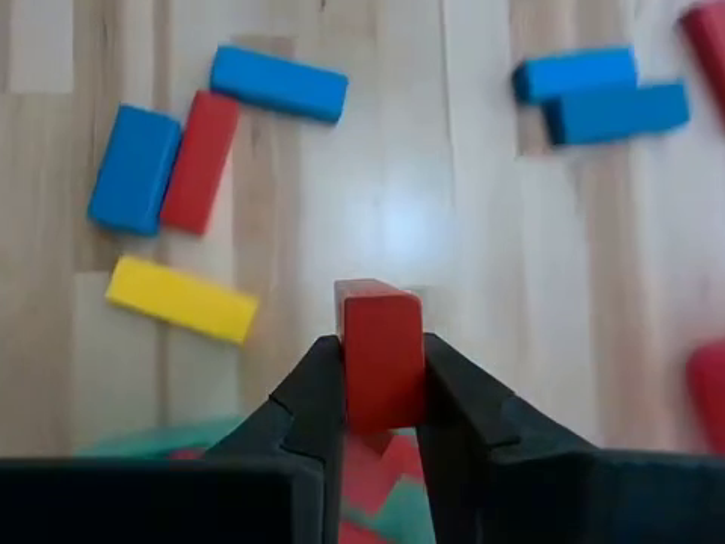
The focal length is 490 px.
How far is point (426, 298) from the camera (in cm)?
29.3
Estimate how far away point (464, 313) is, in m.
0.296
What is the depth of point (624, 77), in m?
0.307
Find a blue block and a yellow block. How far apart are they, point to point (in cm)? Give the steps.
Blue block: pixel (281, 85), depth ≈ 27.2 cm
Yellow block: pixel (165, 293), depth ≈ 25.7 cm
Offset across the image ≈ 12.9 cm
Depth offset = 27.2 - 25.7 = 1.5 cm
Straight-line distance = √(offset across the image² + depth offset²) = √(12.9² + 1.5²) = 13.0 cm
